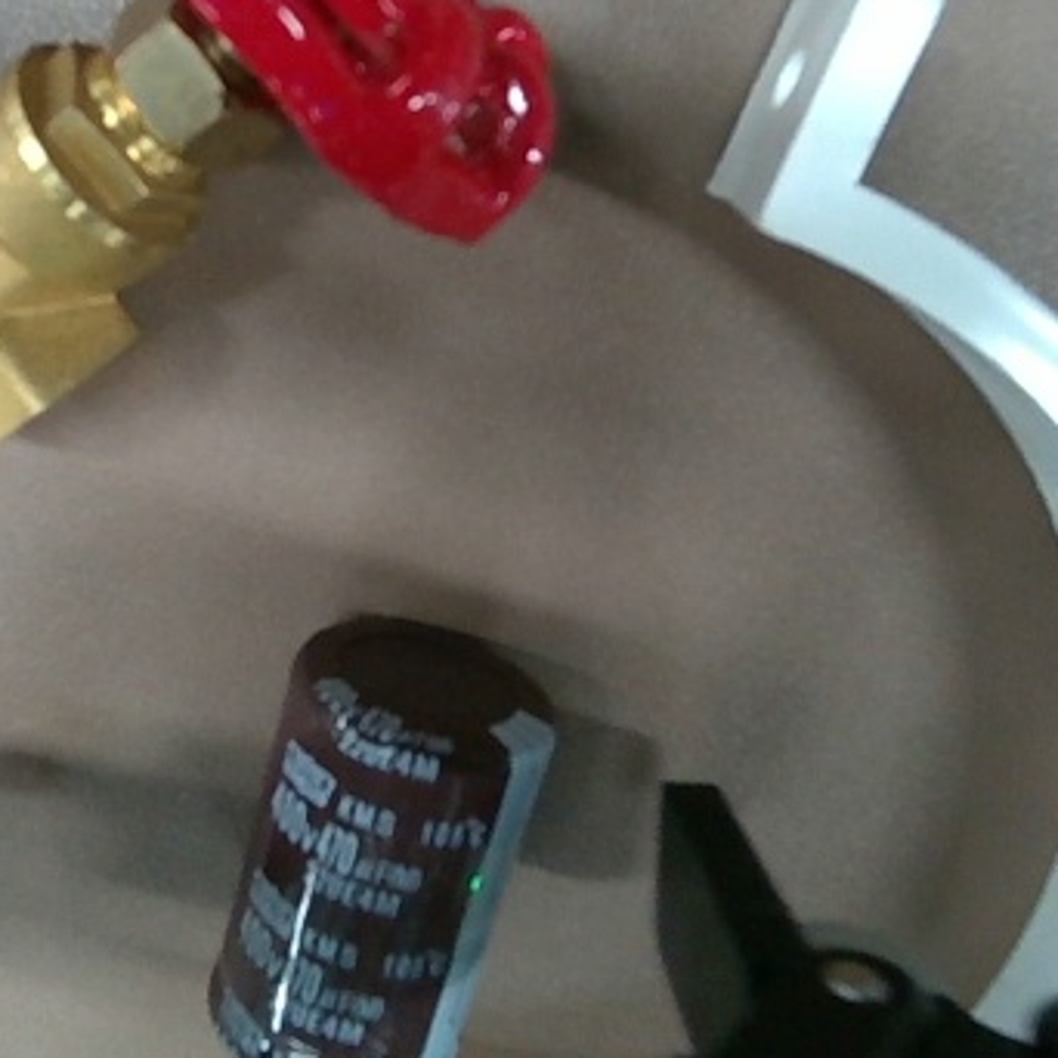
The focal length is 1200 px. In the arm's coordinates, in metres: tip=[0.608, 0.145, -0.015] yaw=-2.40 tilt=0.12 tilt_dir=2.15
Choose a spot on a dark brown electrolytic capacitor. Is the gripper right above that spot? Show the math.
Dark brown electrolytic capacitor: at (382, 892)
Where the gripper would land: (315, 850)
Offset right in the image: about 0.011 m
Offset up in the image: about 0.020 m (as if seen from straight overhead; perspective puts the point's pixel below the landing spot)
Image right, in the arm's axes = (cos(yaw), sin(yaw)) = (cos(-2.40), sin(-2.40)) = (-0.737, -0.675)
Image up, in the arm's axes = (-sin(yaw), cos(yaw)) = (0.675, -0.737)
Move = offset right * image right + offset up * image up = 0.011 * (-0.737, -0.675) + 0.020 * (0.675, -0.737) = (0.005, -0.022) m
New position = tip + move = (0.608, 0.145) + (0.005, -0.022) = (0.613, 0.123) m
Distance to move = sqrt(0.005^2 + (-0.022)^2) = 0.023 m
Lined up (within 0.02 m)? 0.023 >= 0.02, so no
